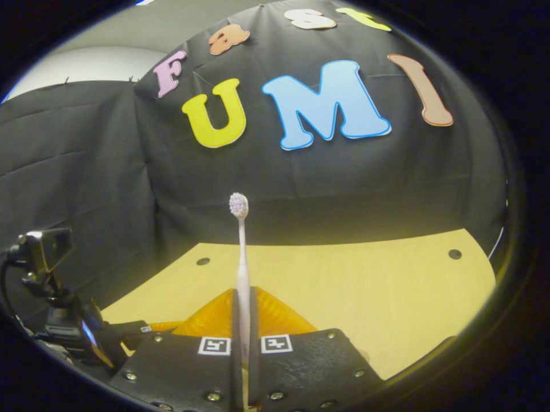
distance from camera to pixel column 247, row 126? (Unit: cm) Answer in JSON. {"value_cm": 61.6}
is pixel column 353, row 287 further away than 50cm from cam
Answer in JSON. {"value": false}
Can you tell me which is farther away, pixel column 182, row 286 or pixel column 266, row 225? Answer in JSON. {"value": "pixel column 266, row 225"}
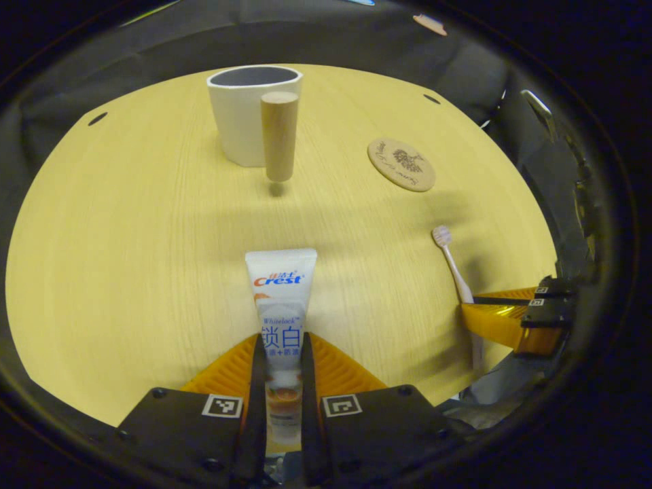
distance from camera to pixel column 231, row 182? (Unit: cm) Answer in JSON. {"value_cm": 19.2}
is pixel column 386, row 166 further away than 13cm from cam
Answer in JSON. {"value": true}
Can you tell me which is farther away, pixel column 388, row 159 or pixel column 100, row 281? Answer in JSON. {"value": "pixel column 388, row 159"}
